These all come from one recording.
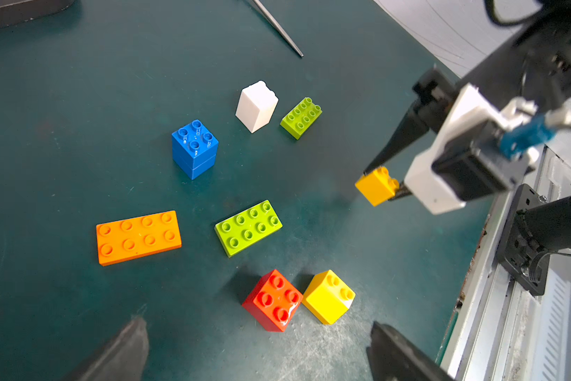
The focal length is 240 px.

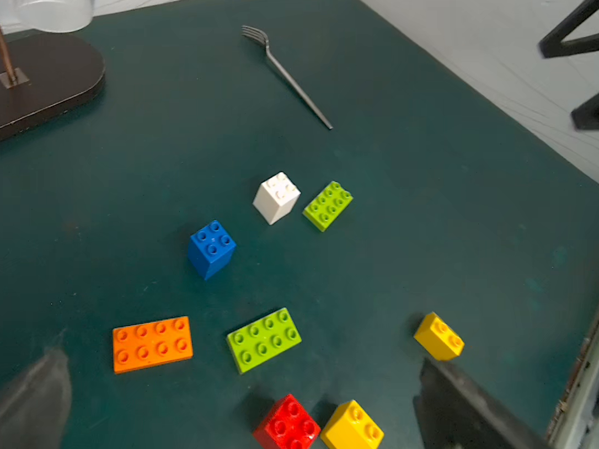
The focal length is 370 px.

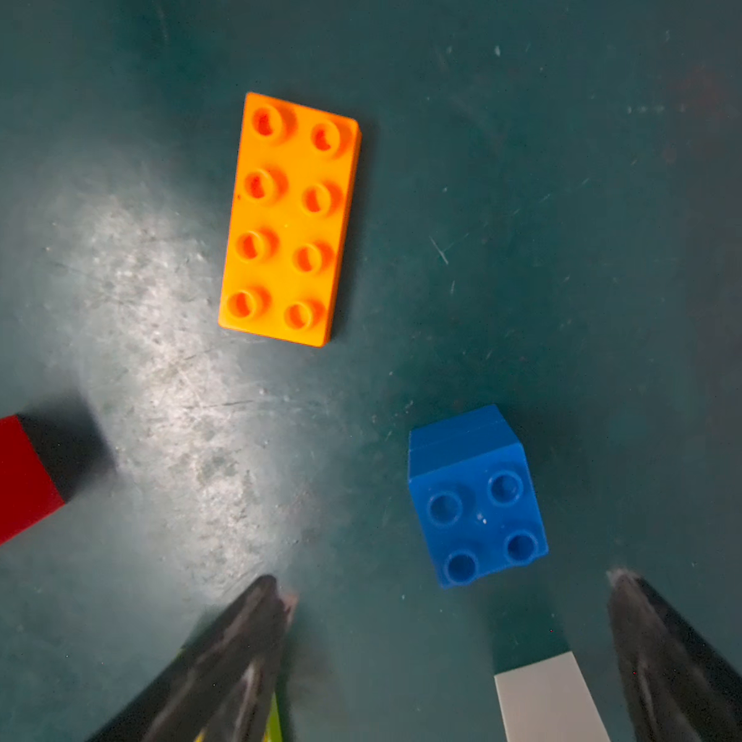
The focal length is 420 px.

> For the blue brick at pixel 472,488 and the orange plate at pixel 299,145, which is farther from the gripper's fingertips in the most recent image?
the orange plate
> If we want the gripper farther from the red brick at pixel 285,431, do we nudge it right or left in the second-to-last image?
left
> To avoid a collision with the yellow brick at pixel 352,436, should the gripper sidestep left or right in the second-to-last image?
left
